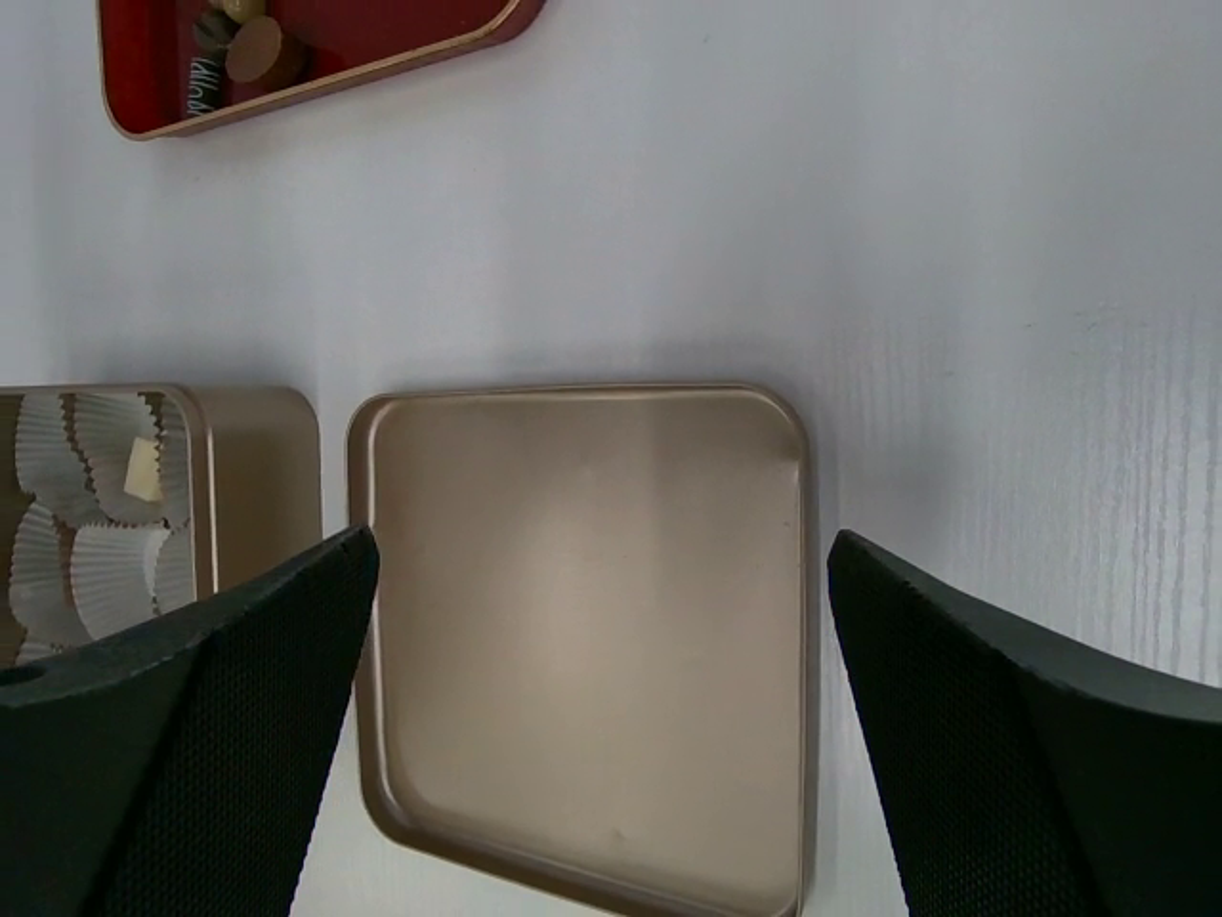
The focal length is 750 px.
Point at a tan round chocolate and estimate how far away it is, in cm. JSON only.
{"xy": [264, 56], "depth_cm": 30.1}
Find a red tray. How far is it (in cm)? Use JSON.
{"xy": [363, 39], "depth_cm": 30.0}
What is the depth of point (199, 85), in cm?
33.2
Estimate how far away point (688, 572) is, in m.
0.255
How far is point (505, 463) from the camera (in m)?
0.285
